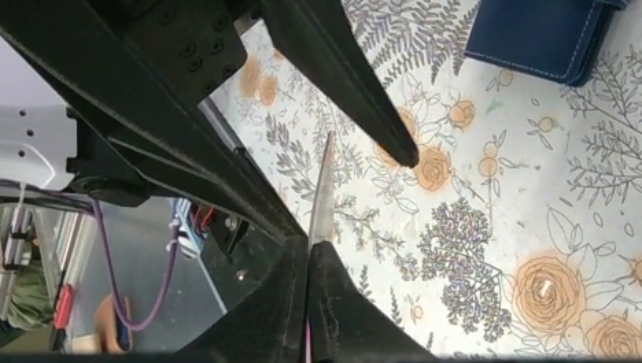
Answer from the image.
Prompt: What's the z-distance of the point at column 151, row 243 from the camera? Report lengths in centimeters. Return JSON.
Response: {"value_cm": 72.3}

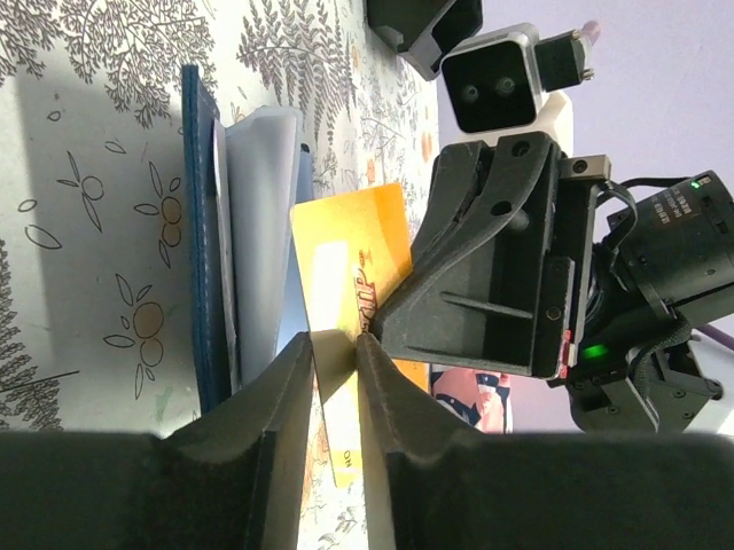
Prompt: What's the z-distance of the point at column 415, row 300 from the camera? Report lengths in centimeters. Return JSON.
Response: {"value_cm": 16.2}

